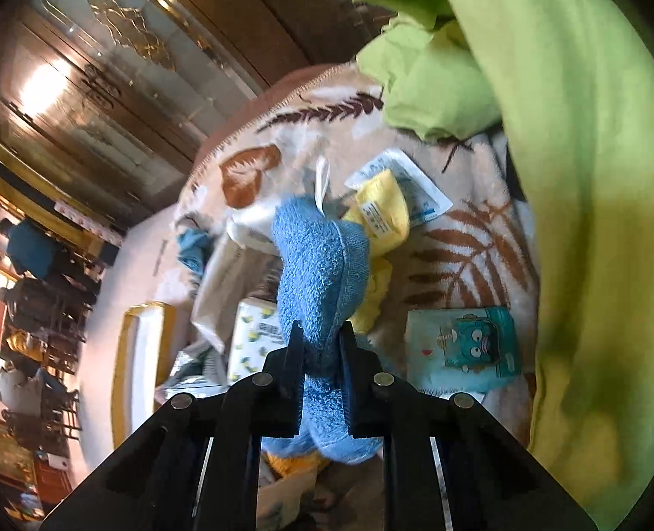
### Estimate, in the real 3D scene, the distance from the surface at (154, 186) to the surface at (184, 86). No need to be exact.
The distance is about 92 cm.

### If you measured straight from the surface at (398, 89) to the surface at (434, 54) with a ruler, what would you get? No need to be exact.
My estimate is 5 cm.

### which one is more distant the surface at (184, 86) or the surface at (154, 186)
The surface at (154, 186) lies farther out.

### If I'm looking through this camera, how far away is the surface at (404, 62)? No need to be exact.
The surface at (404, 62) sits about 23 cm away.

